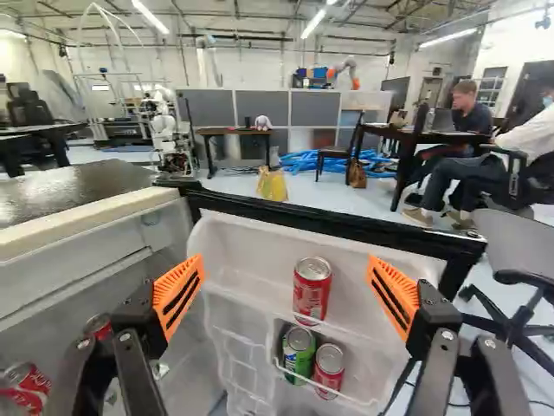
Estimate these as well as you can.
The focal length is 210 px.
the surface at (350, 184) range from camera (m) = 2.87
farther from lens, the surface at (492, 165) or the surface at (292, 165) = surface at (292, 165)
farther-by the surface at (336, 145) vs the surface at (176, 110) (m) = 0.92
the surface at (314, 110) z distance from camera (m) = 3.39
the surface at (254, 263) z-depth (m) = 0.40
